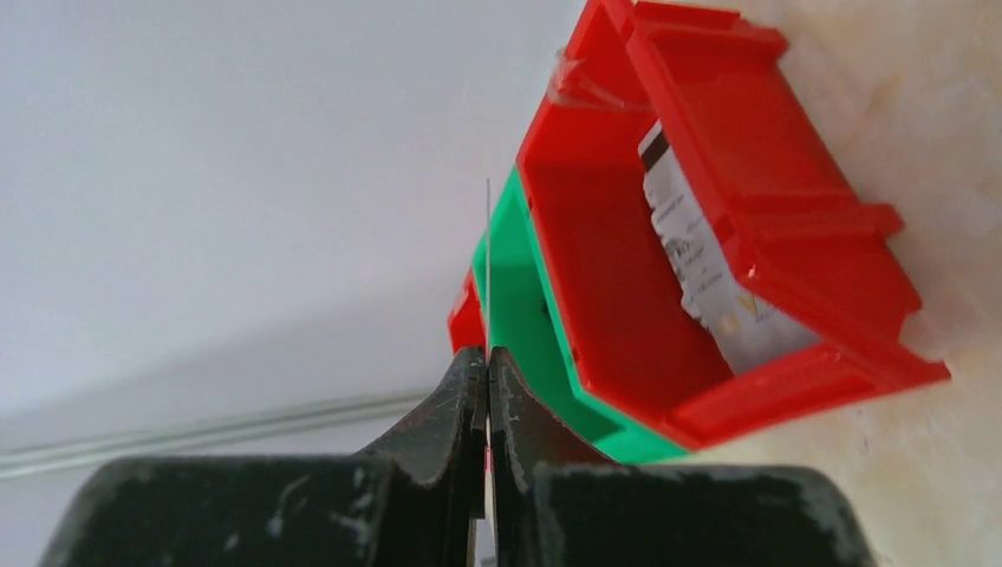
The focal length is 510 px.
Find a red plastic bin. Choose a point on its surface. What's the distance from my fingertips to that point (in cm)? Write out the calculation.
Where the fingertips would meet: pixel (487, 357), depth ≈ 14.9 cm
Red plastic bin: pixel (669, 64), depth ≈ 18.6 cm
Ahead = object depth - fingertip depth = 18.6 - 14.9 = 3.7 cm
Right of the fingertips ≈ 6.6 cm
Down from the fingertips ≈ -10.2 cm
Straight-line distance = √(ahead² + right² + down²) = √(3.7² + 6.6² + (-10.2)²) = 12.7 cm
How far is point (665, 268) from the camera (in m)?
0.28
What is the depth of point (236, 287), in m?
0.53
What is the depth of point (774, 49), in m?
0.21
